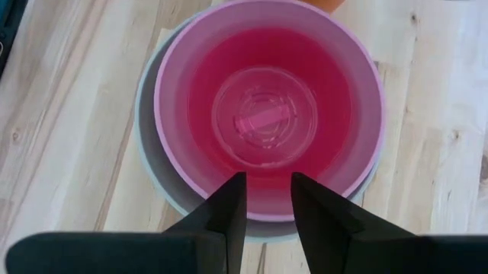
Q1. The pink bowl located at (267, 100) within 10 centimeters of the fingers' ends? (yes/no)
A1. no

